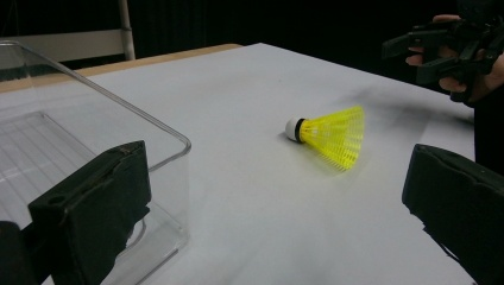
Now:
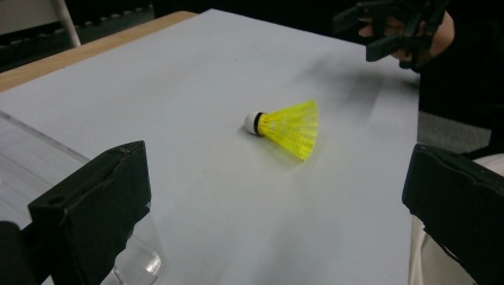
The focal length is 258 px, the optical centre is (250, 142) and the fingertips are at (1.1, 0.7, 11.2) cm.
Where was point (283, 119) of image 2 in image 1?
[326, 126]
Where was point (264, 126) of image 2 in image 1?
[306, 131]
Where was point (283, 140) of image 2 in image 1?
[325, 147]
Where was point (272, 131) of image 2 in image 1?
[313, 136]
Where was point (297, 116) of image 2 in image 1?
[341, 126]
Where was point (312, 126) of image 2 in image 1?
[356, 138]
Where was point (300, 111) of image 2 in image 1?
[344, 120]
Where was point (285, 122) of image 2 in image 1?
[328, 130]
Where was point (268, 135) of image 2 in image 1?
[309, 142]
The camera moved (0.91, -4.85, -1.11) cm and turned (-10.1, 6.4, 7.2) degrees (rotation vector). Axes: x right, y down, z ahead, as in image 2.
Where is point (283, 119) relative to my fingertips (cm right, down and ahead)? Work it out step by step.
In image 1: (326, 126)
Lens distortion: small
Without the rotation = (326, 126) rotated by (10.1, -6.4, -7.2) degrees = (292, 73)
Disparity in y = 73 - 119 = -46 px
Pixels from centre = 73 - 142 = -69 px
Depth = (focal length * move down - pixels from centre * move ahead) / disparity = (258 * (-4.85) - (-69) * (-1.11)) / (-46) = (-1251.3 - 76.59) / (-46) = -1327.89 / (-46) = 28.9 cm
Right of the camera = (x - centre x) * depth / focal length = (283 - 250) * 28.9 / 258 = 3.7 cm
Down from the camera = (y - centre y) * depth / focal length = (119 - 142) * 28.9 / 258 = -2.6 cm
Offset = (right, down, depth) - fingertips = (3.7, -2.6, 28.9) - (1.1, 0.7, 11.2) = (2.6, -3.3, 17.7) cm
Would the fingertips close on that exact spot? no
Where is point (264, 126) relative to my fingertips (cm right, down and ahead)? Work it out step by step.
In image 1: (306, 131)
Lens distortion: small
Without the rotation = (306, 131) rotated by (10.1, -6.4, -7.2) degrees = (273, 80)
Disparity in y = 80 - 126 = -46 px
Pixels from centre = 80 - 142 = -62 px
Depth = (focal length * move down - pixels from centre * move ahead) / disparity = (258 * (-4.85) - (-62) * (-1.11)) / (-46) = (-1251.3 - 68.82) / (-46) = -1320.12 / (-46) = 28.7 cm
Right of the camera = (x - centre x) * depth / focal length = (264 - 250) * 28.7 / 258 = 1.6 cm
Down from the camera = (y - centre y) * depth / focal length = (126 - 142) * 28.7 / 258 = -1.8 cm
Offset = (right, down, depth) - fingertips = (1.6, -1.8, 28.7) - (1.1, 0.7, 11.2) = (0.5, -2.5, 17.5) cm
Would the fingertips close on that exact spot? no
